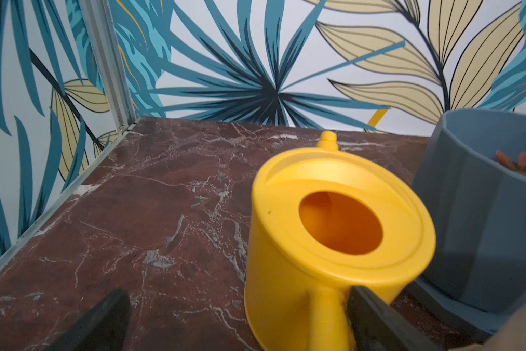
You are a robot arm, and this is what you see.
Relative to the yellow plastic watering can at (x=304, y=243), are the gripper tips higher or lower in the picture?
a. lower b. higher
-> a.
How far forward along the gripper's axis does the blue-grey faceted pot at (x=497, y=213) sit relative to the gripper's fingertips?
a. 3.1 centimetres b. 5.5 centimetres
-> b.
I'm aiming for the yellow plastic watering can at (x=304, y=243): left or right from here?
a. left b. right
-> b.
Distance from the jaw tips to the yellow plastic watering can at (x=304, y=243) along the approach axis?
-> 1.3 centimetres
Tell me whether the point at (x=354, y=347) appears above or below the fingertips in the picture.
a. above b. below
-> b.
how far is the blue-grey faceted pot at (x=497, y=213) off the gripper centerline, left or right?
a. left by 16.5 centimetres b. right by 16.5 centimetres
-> b.
